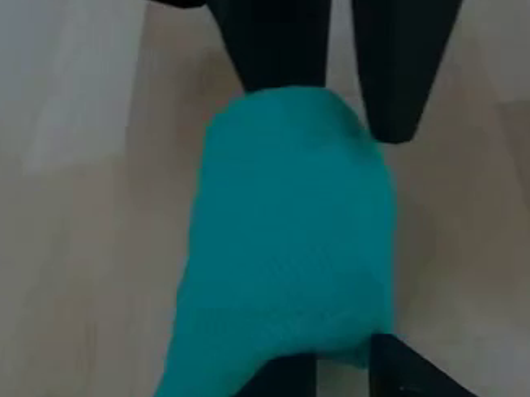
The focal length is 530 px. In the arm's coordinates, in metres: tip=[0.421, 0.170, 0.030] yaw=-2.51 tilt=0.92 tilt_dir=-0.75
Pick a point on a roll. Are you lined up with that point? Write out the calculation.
Roll: at (289, 216)
Going straight down, the gripper lands at: (335, 356)
Error right in the picture ≈ -0.005 m
Error up in the picture ≈ 0.025 m
Picture right, in the arm's axes = (cos(yaw), sin(yaw)) = (cos(-2.51), sin(-2.51)) = (-0.807, -0.590)
Picture up, in the arm's axes = (-sin(yaw), cos(yaw)) = (0.590, -0.807)
Move = error right × picture right + error up × picture up = -0.005 × (-0.807, -0.590) + 0.025 × (0.590, -0.807) = (0.019, -0.017) m
New position = tip + move = (0.421, 0.170) + (0.019, -0.017) = (0.440, 0.153) m
Distance to move = √(0.019² + (-0.017)²) = 0.025 m
Lined up (within 0.02 m)? 0.025 ≥ 0.02, so no
